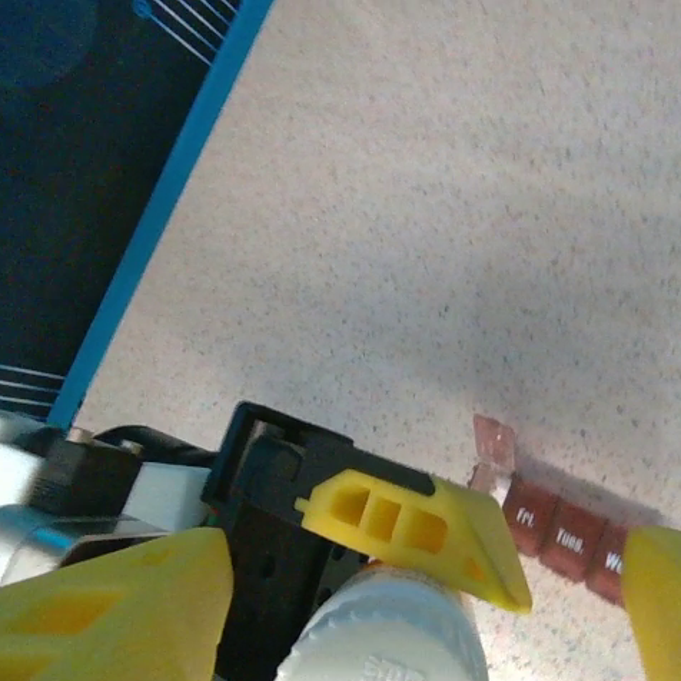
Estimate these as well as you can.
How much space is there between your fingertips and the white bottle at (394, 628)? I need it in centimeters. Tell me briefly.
The gap between the jaw tips and the white bottle at (394, 628) is about 2.1 centimeters.

